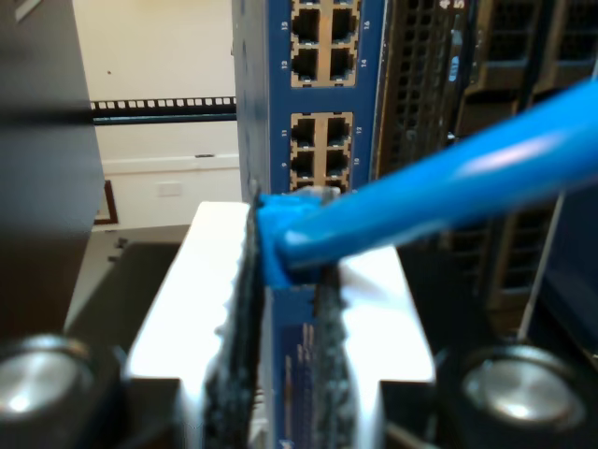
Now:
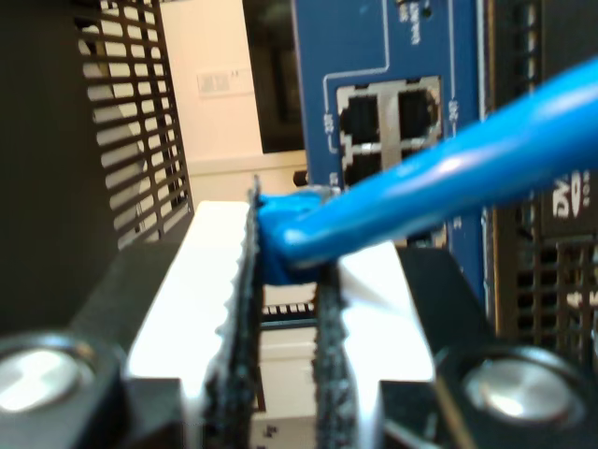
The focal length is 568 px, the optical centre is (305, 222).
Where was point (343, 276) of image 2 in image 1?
moved
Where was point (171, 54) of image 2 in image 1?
out of view
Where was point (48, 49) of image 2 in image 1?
out of view
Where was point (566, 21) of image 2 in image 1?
out of view
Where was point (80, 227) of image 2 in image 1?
out of view
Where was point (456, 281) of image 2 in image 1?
on the gripper
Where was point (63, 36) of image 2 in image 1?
out of view
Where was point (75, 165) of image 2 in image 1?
out of view
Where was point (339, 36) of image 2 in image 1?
out of view
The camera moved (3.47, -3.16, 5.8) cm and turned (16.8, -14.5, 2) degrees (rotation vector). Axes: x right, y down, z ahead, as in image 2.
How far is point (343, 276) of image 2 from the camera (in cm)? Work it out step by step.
In image 1: it moved, so can't triangulate
Depth by eye ≈ 8.8 cm
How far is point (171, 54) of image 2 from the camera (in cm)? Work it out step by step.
In image 1: out of view, so can't triangulate
Depth by eye ≈ 54.7 cm
